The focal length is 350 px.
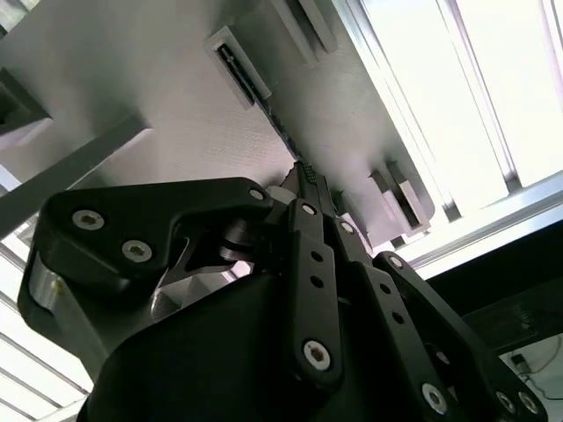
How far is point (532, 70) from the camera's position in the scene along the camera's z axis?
0.182m

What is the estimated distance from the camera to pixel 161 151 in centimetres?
20.1

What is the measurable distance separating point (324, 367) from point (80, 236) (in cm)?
5.5

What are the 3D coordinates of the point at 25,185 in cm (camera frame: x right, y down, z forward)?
(-8.4, -0.7, 11.4)

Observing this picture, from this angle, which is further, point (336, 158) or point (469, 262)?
point (469, 262)

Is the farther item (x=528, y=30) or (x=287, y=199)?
(x=528, y=30)

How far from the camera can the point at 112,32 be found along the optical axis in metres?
0.172

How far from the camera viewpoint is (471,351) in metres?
0.091

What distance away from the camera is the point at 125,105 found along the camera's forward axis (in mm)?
189

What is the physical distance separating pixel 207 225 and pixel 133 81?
120mm

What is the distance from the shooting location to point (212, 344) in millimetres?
66

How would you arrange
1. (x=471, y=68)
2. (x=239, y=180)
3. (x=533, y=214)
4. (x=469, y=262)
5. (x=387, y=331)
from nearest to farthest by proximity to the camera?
(x=387, y=331) < (x=239, y=180) < (x=471, y=68) < (x=533, y=214) < (x=469, y=262)

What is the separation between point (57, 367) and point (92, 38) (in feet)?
0.946

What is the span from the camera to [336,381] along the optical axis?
6.3 centimetres

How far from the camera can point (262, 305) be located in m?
0.081

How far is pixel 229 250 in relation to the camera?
0.371ft

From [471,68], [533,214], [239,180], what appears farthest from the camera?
[533,214]

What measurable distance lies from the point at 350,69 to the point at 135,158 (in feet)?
0.430

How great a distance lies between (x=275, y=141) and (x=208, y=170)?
0.044 meters

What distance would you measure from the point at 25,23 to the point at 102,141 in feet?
0.249

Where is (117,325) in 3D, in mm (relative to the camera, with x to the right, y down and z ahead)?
(-34, 24, 71)

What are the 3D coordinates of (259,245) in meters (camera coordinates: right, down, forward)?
(-0.007, 0.013, 0.116)

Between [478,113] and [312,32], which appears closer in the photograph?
[312,32]
